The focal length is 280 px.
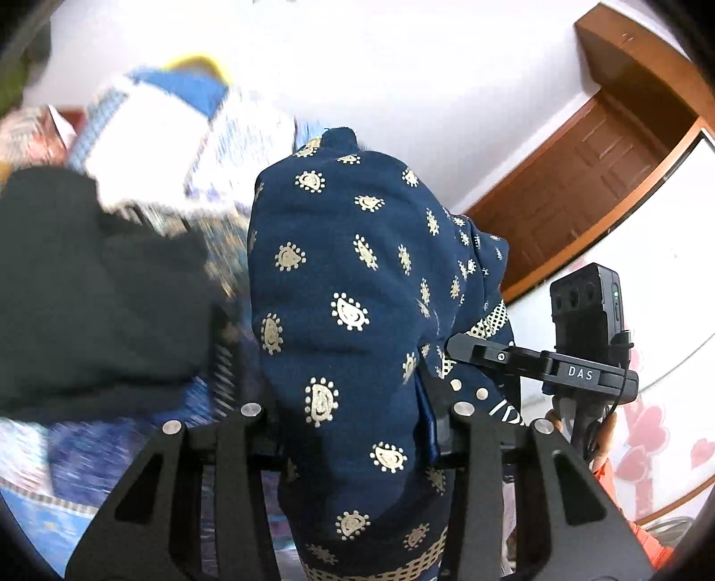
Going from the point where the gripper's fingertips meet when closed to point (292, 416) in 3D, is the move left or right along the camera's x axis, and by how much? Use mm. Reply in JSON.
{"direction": "left", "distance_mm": 20}

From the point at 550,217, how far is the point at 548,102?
908mm

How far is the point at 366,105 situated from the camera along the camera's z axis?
1.176 meters

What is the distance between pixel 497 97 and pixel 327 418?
1911 millimetres

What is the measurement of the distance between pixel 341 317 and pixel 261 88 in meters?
1.302

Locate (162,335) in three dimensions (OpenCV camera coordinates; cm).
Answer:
(-15.0, 3.6, 17.1)

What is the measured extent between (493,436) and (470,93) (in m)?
1.750

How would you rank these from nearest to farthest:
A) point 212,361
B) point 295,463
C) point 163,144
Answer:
1. point 295,463
2. point 212,361
3. point 163,144

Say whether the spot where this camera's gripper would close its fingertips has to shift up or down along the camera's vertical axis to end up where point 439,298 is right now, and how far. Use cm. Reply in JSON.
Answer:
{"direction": "up", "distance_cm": 3.0}

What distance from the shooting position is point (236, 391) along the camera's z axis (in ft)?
0.730

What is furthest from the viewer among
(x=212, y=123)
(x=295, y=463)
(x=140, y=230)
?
(x=212, y=123)

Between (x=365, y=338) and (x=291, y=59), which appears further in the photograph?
(x=291, y=59)

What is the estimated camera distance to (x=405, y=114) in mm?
1273

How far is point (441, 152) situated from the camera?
159.9 centimetres

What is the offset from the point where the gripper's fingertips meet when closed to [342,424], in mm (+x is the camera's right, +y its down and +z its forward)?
(-4, 6, -55)

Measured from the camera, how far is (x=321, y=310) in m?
0.086

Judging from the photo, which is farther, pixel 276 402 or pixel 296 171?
pixel 296 171

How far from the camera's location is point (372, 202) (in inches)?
4.25

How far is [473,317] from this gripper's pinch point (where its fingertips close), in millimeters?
84

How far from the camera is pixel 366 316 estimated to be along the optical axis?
8.8 cm

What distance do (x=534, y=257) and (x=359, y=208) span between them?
6.340ft

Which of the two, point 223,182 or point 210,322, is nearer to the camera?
point 210,322

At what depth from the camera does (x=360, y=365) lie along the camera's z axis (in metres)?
0.082

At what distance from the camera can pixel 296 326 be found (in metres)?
0.085

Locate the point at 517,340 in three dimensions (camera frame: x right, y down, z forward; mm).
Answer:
(784, 254, 1161)

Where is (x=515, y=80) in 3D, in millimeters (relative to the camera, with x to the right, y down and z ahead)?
(983, -1297, 1112)

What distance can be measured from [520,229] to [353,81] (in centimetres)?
148.4
